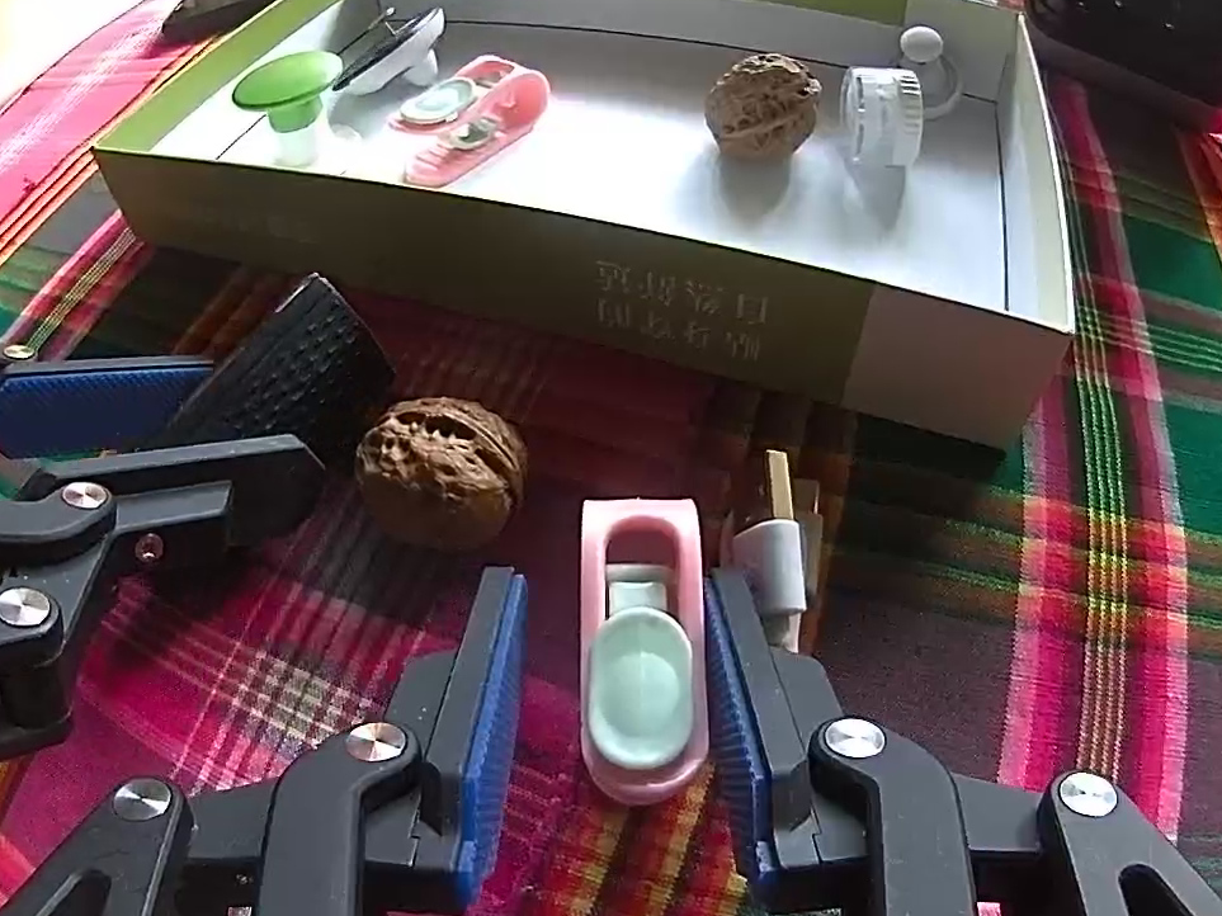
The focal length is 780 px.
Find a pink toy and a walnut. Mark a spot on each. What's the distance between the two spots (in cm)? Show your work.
Pink toy: pixel (641, 612), depth ≈ 10.4 cm
Walnut: pixel (443, 463), depth ≈ 12.1 cm
Gap across the image ≈ 3.6 cm
Depth gap = 12.1 - 10.4 = 1.7 cm
Distance = √(gap across the image² + depth gap²) = √(3.6² + 1.7²) = 4.0 cm
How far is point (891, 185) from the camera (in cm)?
19.6
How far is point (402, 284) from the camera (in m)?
0.172
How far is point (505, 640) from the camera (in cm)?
10.1
